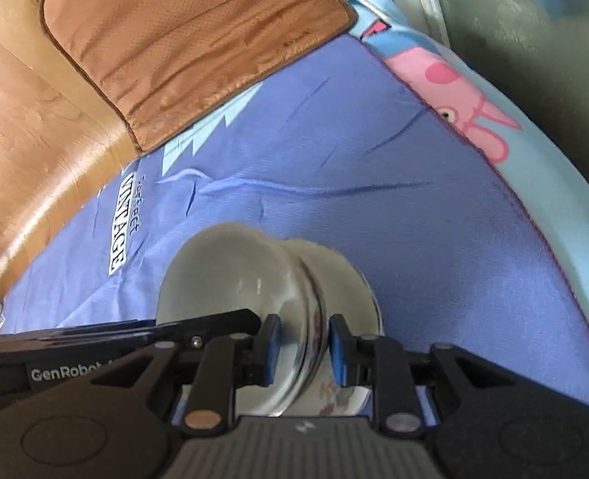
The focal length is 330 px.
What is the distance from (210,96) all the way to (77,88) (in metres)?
0.231

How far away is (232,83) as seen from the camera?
402 mm

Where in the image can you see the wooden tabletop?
(2, 109)

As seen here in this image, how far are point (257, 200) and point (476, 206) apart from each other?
15.8 centimetres

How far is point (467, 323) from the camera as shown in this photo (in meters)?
0.149

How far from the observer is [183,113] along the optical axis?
17.04 inches

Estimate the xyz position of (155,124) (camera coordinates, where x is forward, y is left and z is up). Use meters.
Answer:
(0.457, 0.209, 0.172)

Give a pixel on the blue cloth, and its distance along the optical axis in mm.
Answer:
(357, 154), 234 mm

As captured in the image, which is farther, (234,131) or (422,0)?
(422,0)

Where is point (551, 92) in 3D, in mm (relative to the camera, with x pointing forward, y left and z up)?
(286, -303, 175)

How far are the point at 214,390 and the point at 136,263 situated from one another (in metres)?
0.280

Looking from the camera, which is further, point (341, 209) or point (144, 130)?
point (144, 130)

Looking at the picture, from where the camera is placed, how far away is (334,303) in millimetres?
135

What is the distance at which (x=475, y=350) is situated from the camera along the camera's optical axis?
0.142 m

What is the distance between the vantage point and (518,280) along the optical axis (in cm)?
14.1

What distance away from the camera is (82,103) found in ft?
1.415

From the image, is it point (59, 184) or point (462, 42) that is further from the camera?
point (59, 184)

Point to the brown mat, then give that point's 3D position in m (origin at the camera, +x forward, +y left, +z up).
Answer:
[185, 32], at (0.389, 0.153, 0.288)

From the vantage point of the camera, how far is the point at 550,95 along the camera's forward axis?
29.3 centimetres

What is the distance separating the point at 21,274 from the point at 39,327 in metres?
0.303
